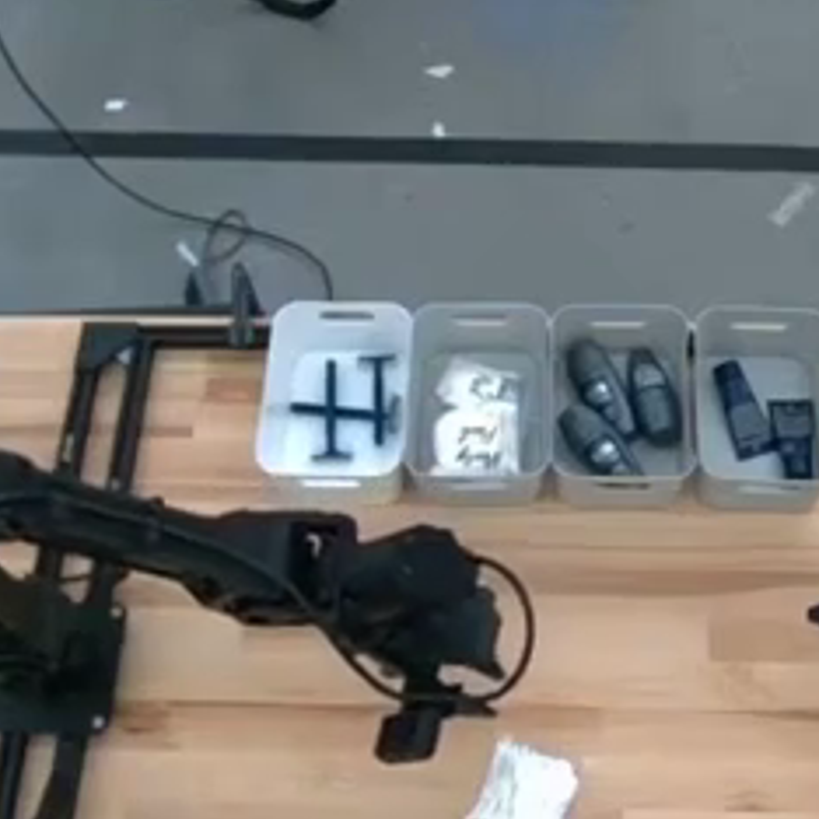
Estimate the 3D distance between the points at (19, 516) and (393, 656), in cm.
29.3
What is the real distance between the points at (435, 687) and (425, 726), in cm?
3.6
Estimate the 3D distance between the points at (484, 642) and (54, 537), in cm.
30.9
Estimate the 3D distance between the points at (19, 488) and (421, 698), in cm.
34.2
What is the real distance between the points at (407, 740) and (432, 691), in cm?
4.7
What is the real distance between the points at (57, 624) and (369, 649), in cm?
28.1
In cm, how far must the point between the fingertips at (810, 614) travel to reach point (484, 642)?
26.2
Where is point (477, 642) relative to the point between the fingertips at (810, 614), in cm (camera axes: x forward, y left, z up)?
-6.2, 26.1, -1.5
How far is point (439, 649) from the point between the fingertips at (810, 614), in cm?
29.6
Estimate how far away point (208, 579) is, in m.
0.753
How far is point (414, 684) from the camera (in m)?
0.876
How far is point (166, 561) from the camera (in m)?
0.734
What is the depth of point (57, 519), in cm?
69.4
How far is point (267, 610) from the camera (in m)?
0.770
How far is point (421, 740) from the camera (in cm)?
83.7
